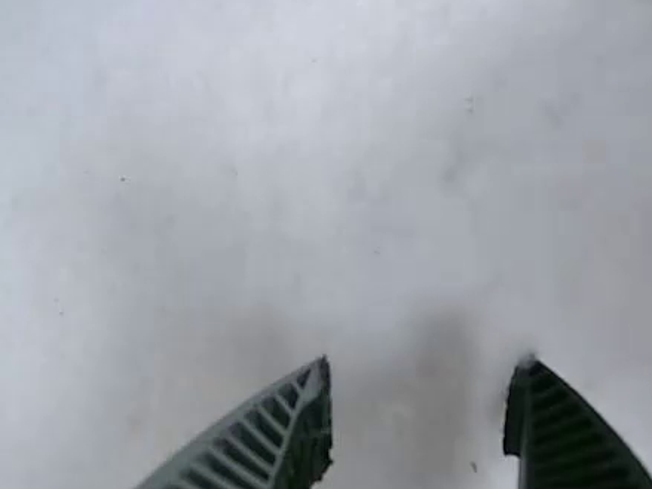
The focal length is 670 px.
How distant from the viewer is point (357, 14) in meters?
0.170

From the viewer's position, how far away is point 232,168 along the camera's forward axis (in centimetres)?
17.2

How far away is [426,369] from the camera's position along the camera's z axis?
141 millimetres

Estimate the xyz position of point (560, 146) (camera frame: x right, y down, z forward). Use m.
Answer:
(0.051, -0.021, 0.142)

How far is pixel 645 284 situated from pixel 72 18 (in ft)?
0.575

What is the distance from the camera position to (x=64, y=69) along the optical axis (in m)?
0.203

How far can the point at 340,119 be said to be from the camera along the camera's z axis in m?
0.164

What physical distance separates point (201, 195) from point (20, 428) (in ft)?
0.248

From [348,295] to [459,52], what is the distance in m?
0.062

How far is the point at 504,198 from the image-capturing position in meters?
0.144

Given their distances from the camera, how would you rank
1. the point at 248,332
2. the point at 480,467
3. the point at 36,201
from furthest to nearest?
the point at 36,201
the point at 248,332
the point at 480,467

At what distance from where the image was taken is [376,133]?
160 mm

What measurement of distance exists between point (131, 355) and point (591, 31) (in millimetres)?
132

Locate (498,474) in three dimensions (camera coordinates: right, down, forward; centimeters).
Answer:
(3.4, 4.6, 13.1)

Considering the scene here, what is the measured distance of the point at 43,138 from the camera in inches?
7.83

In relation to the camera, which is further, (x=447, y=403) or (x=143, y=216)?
(x=143, y=216)

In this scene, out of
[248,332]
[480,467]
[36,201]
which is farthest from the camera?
[36,201]

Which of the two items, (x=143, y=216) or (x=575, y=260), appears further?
(x=143, y=216)

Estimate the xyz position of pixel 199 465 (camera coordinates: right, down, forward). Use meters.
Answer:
(-0.018, 0.032, 0.098)

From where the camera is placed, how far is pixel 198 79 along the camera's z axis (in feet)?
0.601

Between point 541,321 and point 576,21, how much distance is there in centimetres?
6.8

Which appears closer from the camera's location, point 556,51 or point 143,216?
point 556,51
